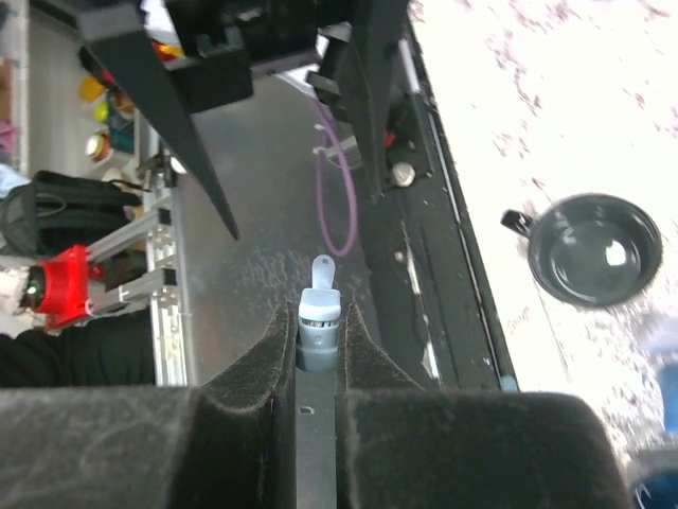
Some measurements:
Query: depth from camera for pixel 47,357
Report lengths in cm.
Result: approximately 93.5 centimeters
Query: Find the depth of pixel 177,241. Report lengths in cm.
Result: approximately 75.8 centimeters
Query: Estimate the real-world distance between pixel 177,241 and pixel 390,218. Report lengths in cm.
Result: approximately 43.3 centimeters
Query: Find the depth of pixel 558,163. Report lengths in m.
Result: approximately 0.421 meters
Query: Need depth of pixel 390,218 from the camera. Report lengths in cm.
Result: approximately 52.0 centimeters
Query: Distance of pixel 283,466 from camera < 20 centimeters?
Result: yes
